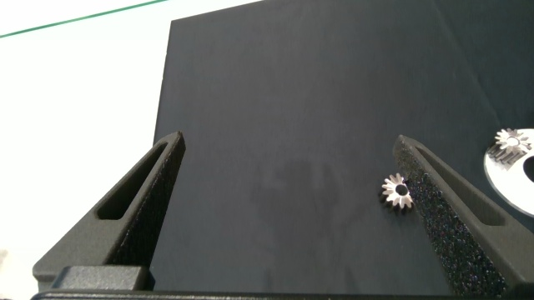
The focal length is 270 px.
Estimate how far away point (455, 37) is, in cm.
51.7
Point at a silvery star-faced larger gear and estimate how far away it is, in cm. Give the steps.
Pixel: (397, 192)
Edge pixels: (389, 178), (402, 208)
Apparent span = √((402 − 389)² + (208 − 178)²) = 33 px
Actual span ≈ 4.4 cm
Distance from the camera = focal length × actual span / apparent span = 270 × 4.4 / 33 = 36.0 cm
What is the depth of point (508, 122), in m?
0.42
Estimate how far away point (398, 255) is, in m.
0.36
